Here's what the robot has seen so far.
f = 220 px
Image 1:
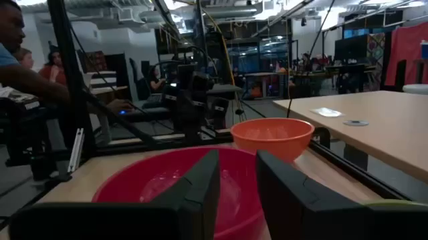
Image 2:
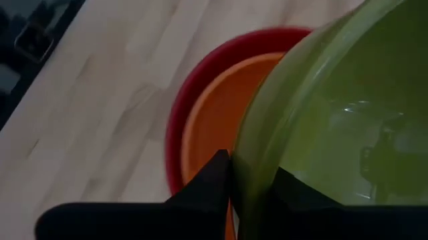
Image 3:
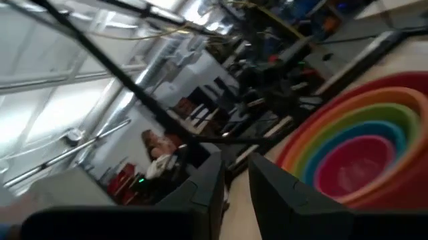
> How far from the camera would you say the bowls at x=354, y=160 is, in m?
0.34
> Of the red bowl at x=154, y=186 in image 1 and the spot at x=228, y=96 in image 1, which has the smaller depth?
red bowl at x=154, y=186 in image 1
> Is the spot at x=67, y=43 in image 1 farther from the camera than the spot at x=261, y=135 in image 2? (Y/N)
Y.
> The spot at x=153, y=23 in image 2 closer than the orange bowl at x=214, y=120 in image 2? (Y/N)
N.
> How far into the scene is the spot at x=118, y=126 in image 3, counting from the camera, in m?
3.40
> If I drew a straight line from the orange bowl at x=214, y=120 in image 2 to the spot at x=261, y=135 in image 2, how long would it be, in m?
0.16
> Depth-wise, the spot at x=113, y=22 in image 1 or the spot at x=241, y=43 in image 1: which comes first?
spot at x=113, y=22 in image 1
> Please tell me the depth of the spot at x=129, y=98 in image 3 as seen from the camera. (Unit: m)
3.31
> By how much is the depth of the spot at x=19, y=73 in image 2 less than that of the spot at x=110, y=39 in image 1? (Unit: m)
2.94
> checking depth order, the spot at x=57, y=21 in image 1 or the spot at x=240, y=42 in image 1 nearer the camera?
spot at x=57, y=21 in image 1
